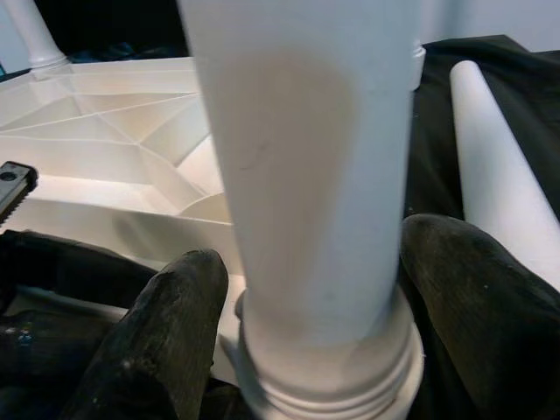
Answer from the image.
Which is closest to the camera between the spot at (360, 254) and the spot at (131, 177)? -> spot at (360, 254)
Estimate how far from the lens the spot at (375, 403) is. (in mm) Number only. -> 80
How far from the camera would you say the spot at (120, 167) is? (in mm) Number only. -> 253
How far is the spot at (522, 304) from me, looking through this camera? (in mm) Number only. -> 61
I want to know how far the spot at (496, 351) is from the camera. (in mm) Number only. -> 62
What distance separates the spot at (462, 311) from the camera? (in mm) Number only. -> 68
